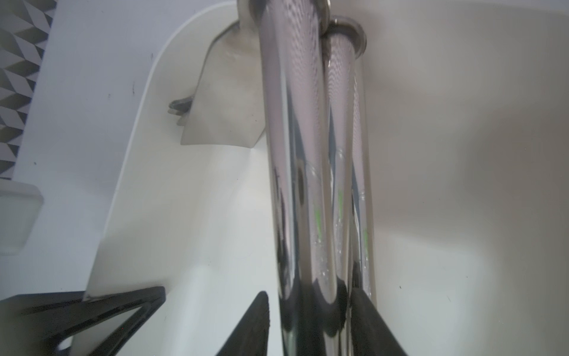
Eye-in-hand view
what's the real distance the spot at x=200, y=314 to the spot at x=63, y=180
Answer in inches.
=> About 10.2 inches.
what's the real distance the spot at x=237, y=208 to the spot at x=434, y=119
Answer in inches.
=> About 7.2 inches.
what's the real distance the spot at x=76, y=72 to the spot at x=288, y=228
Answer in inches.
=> About 15.8 inches.
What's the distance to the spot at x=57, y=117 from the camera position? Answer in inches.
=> Maybe 11.0 inches.
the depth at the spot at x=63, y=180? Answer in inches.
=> About 10.4 inches.
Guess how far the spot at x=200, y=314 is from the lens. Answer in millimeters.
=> Close to 193 millimeters.
